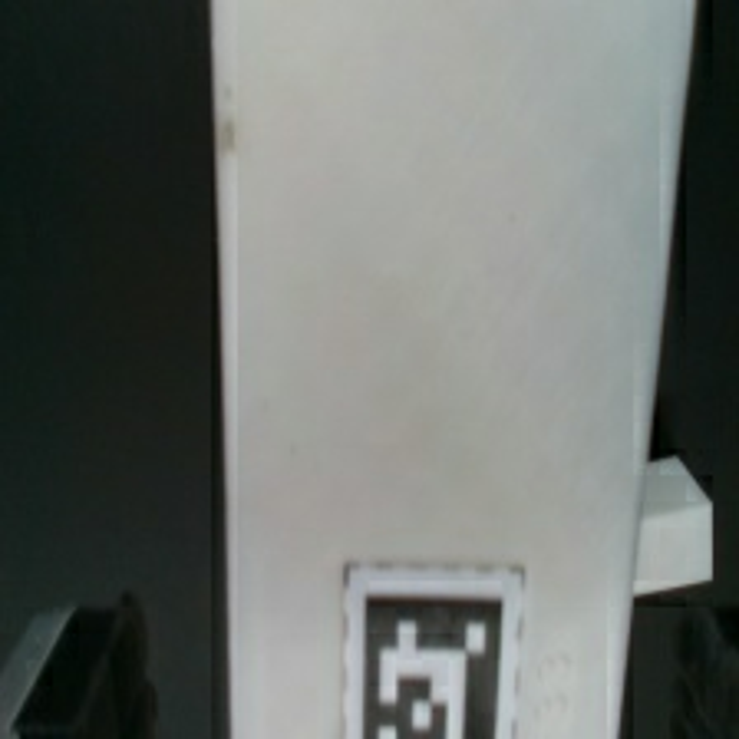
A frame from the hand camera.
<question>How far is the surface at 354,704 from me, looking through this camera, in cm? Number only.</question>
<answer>7.6</answer>
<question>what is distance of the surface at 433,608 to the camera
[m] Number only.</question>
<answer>0.074</answer>
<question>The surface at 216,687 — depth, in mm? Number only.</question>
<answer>272</answer>
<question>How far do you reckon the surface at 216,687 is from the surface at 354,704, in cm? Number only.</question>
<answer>22.2</answer>
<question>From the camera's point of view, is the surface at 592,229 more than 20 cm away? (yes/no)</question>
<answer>No.</answer>
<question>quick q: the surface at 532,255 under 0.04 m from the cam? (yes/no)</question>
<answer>No.</answer>
